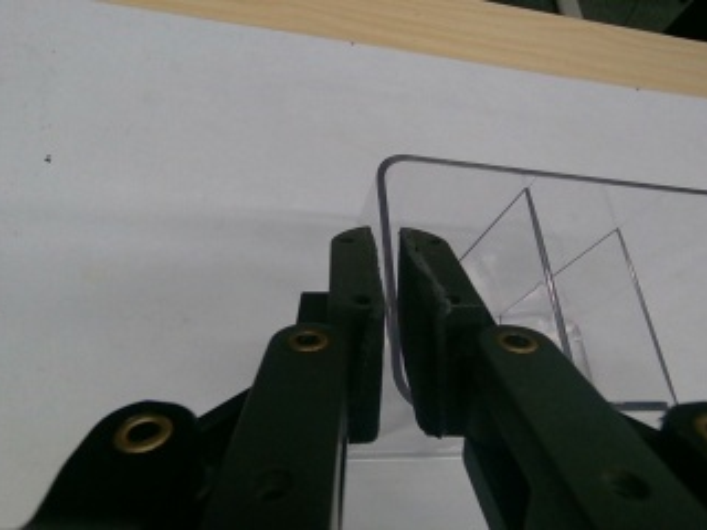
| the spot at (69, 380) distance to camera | 17cm |
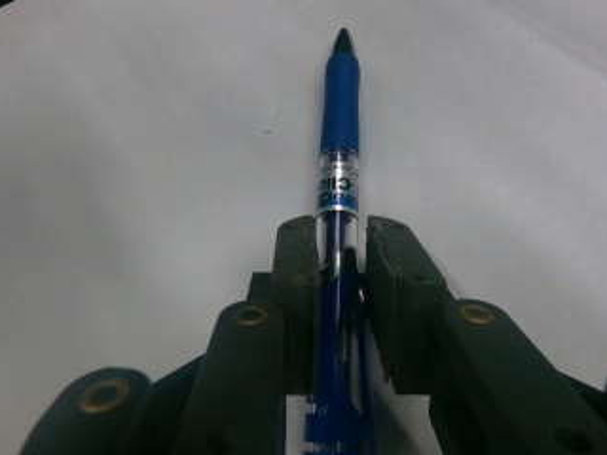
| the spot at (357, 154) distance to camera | 12cm |
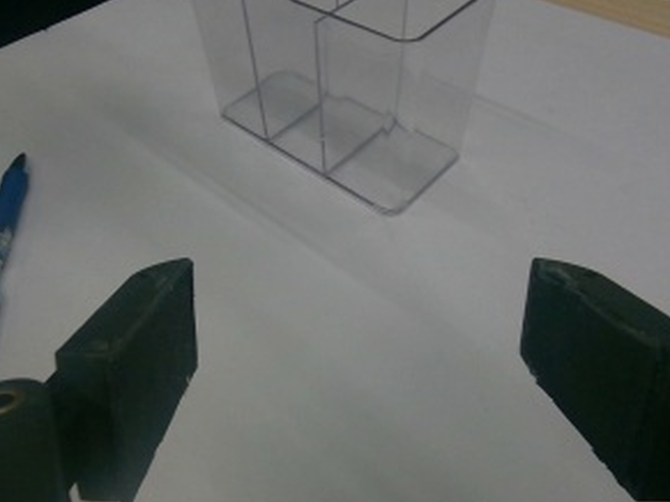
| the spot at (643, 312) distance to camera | 8cm |
